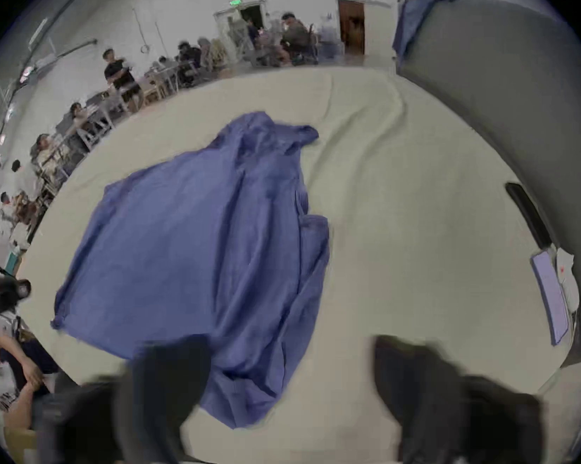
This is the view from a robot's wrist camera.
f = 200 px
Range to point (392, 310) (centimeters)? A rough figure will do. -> 18
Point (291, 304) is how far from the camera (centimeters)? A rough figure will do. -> 19
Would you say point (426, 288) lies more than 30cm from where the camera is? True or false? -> false
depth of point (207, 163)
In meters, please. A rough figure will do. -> 0.32
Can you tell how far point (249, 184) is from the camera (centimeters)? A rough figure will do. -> 28
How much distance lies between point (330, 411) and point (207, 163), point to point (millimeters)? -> 386
